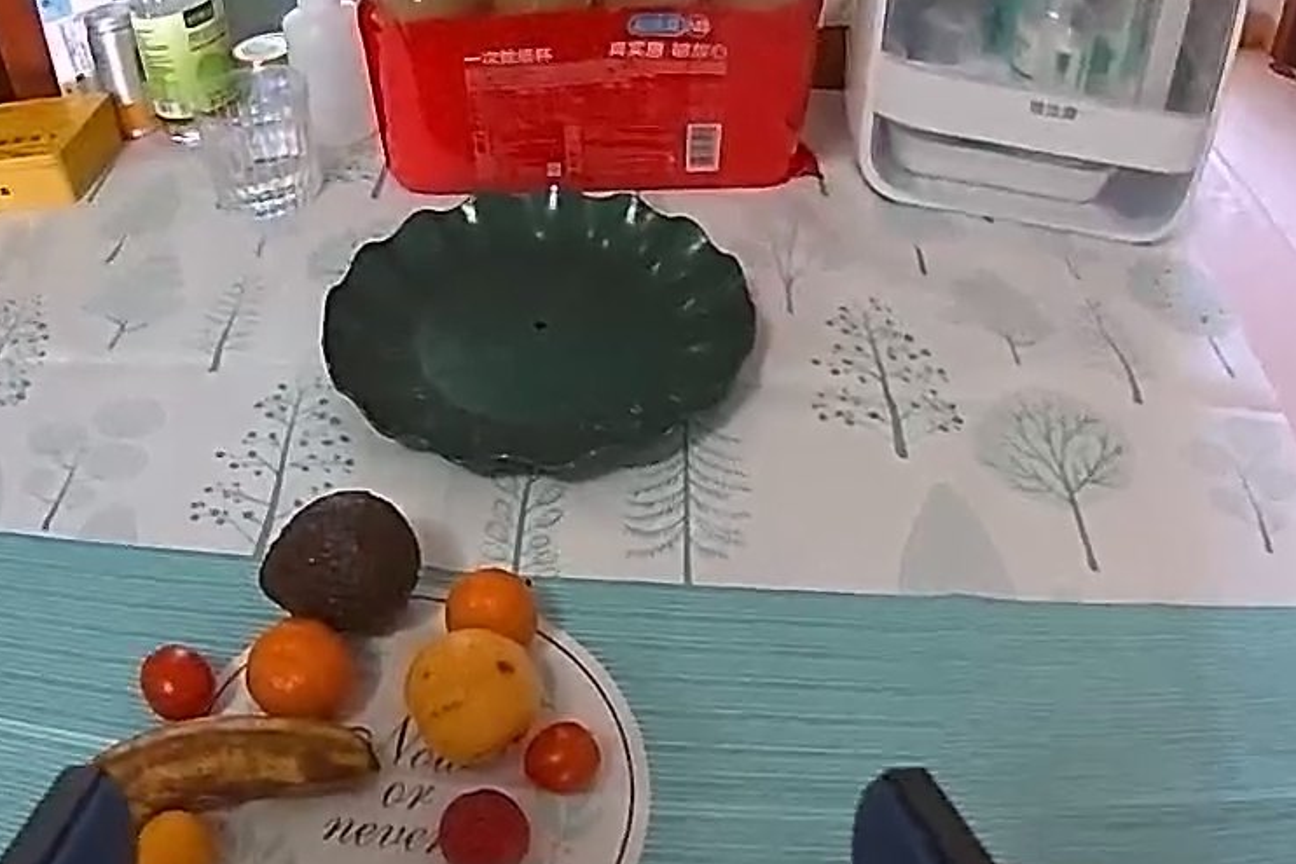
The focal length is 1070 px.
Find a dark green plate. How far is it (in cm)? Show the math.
Position in the image: (554, 332)
Edge pixels: (324, 332), (755, 332)
Apparent size = 755 - 324 = 431 px
Actual size: about 24.0 cm
Distance from the camera = focal length * actual size / apparent size = 1070 * 24.0 / 431 = 59.6 cm
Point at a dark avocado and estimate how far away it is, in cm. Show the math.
Position in the image: (339, 559)
Edge pixels: (277, 534), (414, 583)
Apparent size = sqrt((414 - 277)^2 + (583 - 534)^2) = 145 px
Actual size: about 6.3 cm
Distance from the camera = focal length * actual size / apparent size = 1070 * 6.3 / 145 = 46.5 cm
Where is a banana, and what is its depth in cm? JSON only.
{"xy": [233, 756], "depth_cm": 40.9}
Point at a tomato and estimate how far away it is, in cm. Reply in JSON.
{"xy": [175, 678], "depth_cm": 44.2}
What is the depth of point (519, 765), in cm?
43.1
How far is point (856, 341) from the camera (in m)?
0.590
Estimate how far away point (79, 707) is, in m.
0.464
